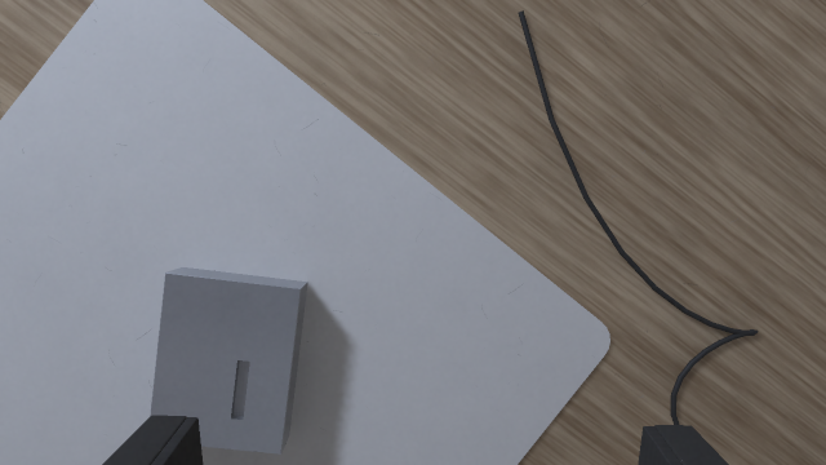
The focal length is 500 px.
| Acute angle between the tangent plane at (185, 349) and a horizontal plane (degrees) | 0 |
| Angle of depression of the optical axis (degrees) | 86 |
